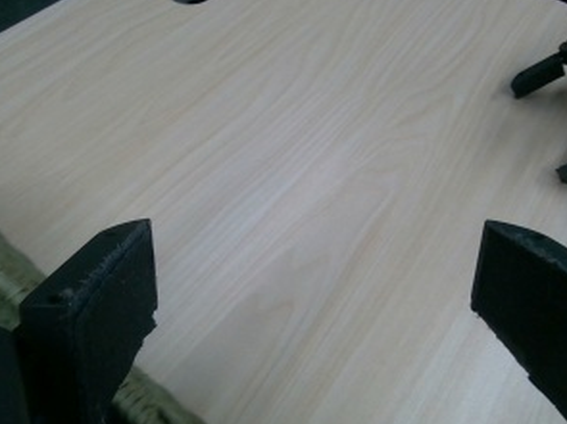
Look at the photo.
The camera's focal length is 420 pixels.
farther item, point x=166, y=98 vs point x=202, y=23:
point x=202, y=23
point x=485, y=62 distance from viewpoint:
39.7 centimeters
estimated depth of point x=177, y=275:
27.2 centimeters
distance from camera to point x=212, y=110:
34.6 centimeters
